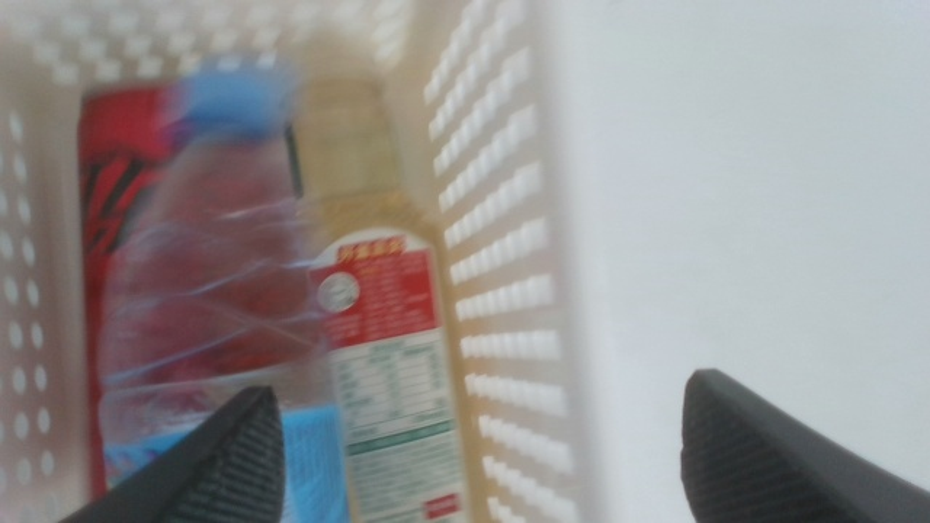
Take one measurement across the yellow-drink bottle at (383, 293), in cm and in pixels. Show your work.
True span ≈ 4.4 cm
Opposite edges: (319, 304), (444, 283)
Span in the image = √((444 - 319)² + (304 - 283)²) = 127 px
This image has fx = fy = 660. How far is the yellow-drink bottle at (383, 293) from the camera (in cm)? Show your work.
Distance from the camera = focal length × true span / span in the image = 660 × 4.4 / 127 = 22.9 cm
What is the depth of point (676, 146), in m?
0.329
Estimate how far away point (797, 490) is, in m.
0.083
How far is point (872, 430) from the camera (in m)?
0.324
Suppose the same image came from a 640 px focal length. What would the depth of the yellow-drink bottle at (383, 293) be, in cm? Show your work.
Distance from the camera = focal length × true span / span in the image = 640 × 4.4 / 127 = 22.2 cm
